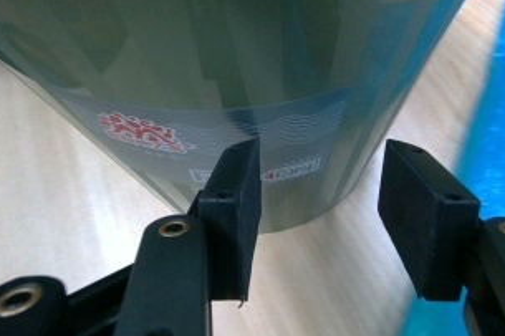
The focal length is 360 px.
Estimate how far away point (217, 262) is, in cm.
7.7
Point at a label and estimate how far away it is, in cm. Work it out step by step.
Pixel: (171, 143)
Endpoints: (100, 139), (333, 137)
Apparent size = √((333 − 100)² + (139 − 137)²) = 233 px
Actual size ≈ 8.0 cm
Depth = focal length × actual size / apparent size = 360 × 8.0 / 233 = 12.4 cm
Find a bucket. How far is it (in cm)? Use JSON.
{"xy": [192, 53], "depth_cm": 8.0}
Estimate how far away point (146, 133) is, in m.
0.109
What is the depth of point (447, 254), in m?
0.078
